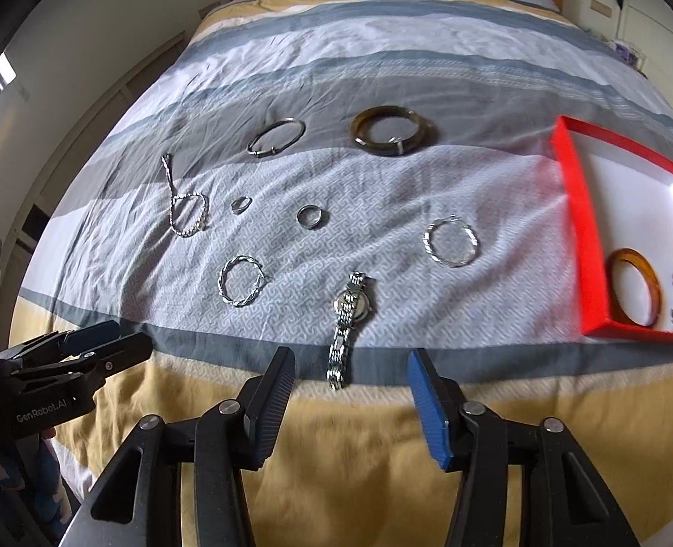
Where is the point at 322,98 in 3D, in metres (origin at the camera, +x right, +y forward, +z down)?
(-0.020, 0.301, -0.219)

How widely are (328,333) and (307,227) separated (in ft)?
0.283

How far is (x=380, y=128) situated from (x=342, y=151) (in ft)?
0.158

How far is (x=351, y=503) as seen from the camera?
123 millimetres

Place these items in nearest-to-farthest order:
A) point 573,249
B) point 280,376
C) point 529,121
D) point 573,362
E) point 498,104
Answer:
point 280,376 → point 573,362 → point 573,249 → point 529,121 → point 498,104

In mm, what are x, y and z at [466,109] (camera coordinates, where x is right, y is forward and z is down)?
(138, 245, -180)

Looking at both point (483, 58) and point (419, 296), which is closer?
point (419, 296)

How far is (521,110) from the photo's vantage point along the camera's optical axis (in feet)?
0.761

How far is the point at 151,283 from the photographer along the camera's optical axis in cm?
23.1

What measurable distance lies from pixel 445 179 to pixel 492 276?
93 mm

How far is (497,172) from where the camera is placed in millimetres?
204

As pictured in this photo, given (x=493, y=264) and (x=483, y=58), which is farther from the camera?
(x=483, y=58)

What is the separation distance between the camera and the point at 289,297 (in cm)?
19.3

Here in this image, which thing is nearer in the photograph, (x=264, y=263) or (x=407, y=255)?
(x=407, y=255)

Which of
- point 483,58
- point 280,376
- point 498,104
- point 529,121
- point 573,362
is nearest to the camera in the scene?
point 280,376

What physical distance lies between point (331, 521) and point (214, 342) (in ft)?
0.486

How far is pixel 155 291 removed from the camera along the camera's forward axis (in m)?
0.227

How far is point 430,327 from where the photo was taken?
16.3cm

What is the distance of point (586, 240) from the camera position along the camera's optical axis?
0.143m

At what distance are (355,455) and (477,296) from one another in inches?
4.95

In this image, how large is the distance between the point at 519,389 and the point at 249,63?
0.678 metres

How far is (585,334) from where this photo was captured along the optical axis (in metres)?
0.132

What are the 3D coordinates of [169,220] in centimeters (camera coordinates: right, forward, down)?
(-18.3, 26.4, -5.9)
